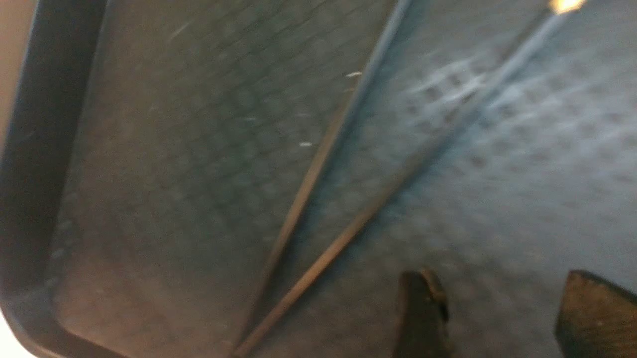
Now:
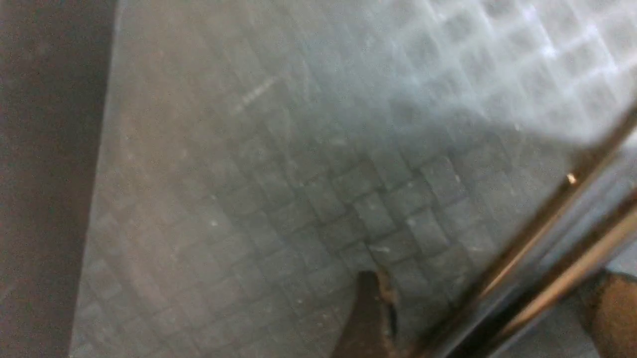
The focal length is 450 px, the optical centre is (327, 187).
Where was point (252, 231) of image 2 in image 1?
[180, 113]
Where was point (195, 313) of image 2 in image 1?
[144, 167]
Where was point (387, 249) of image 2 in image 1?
[254, 120]
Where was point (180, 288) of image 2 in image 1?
[137, 152]
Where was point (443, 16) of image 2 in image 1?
out of view
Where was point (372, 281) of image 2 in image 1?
on the gripper
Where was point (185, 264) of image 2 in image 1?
[141, 136]
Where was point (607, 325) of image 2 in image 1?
on the gripper
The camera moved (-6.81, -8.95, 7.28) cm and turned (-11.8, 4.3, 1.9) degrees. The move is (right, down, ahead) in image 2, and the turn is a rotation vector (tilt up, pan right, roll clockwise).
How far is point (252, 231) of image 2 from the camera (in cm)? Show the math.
Same point in image 1: (180, 113)
Lens distortion: small
Corrected for the turn = (180, 113) rotated by (11.8, -4.3, -1.9) degrees = (127, 15)
Parallax in y = 15 − 231 = -216 px
Pixels from centre = 15 − 187 = -172 px
Depth = (focal length × move down − pixels from centre × move ahead) ÷ parallax = (450 × (-8.95) − (-172) × 7.28) ÷ (-216) = (-4027.5 − (-1252.16)) ÷ (-216) = -2775.34 ÷ (-216) = 12.8 cm
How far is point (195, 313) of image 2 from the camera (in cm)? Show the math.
Same point in image 1: (144, 167)
Lens distortion: small
Corrected for the turn = (144, 167) rotated by (11.8, -4.3, -1.9) degrees = (95, 77)
Parallax in y = 77 − 313 = -236 px
Pixels from centre = 77 − 187 = -110 px
Depth = (focal length × move down − pixels from centre × move ahead) ÷ parallax = (450 × (-8.95) − (-110) × 7.28) ÷ (-236) = (-4027.5 − (-800.8)) ÷ (-236) = -3226.7 ÷ (-236) = 13.7 cm
